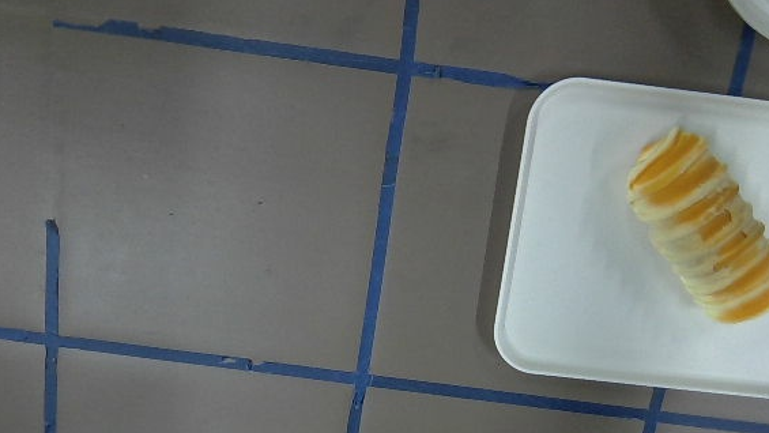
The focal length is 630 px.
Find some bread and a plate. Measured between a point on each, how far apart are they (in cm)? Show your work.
Bread: at (682, 192), depth ~ 42.9 cm
Plate: at (592, 308), depth ~ 48.7 cm
Gap in the image plane ~ 9.1 cm
Depth gap = 48.7 - 42.9 = 5.8 cm
Total distance = sqrt(gap in the image plane**2 + depth gap**2) = sqrt(9.1**2 + 5.8**2) = 10.8 cm
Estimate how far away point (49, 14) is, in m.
0.441
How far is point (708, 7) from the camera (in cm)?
44.1
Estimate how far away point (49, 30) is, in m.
0.444
